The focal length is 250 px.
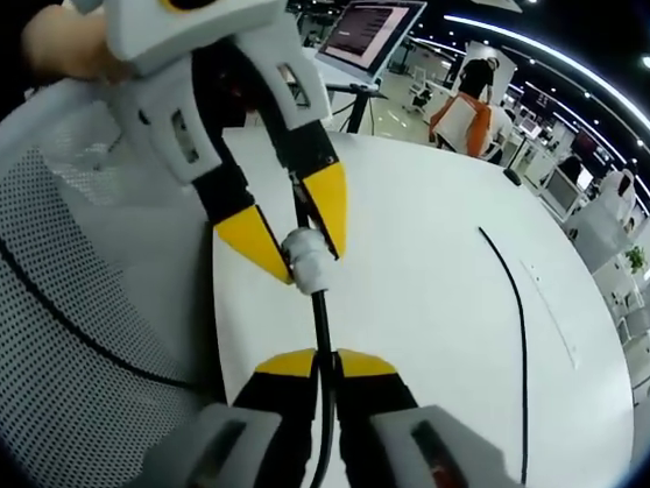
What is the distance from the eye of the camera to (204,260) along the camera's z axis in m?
0.266

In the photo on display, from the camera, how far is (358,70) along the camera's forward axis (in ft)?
1.489

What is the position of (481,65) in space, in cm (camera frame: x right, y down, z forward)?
(221.0, -253.7, 225.6)

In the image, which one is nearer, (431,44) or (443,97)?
(443,97)

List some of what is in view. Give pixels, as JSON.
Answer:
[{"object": "cable", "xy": [320, 316]}]

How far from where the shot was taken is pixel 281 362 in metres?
0.090

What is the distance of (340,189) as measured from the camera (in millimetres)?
114

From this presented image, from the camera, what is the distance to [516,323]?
29.4 cm

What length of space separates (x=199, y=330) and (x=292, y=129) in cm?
20.4

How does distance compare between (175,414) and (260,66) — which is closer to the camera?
(260,66)

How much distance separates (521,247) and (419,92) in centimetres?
480.5

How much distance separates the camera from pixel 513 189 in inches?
28.14

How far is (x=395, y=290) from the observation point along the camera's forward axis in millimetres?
290

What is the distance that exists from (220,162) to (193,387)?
7.38 inches

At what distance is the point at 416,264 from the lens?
32.8 centimetres

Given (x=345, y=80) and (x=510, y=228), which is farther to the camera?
(x=510, y=228)

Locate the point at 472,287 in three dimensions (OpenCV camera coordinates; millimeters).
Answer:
(225, 67, 324)

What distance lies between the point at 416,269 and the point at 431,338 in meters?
0.102
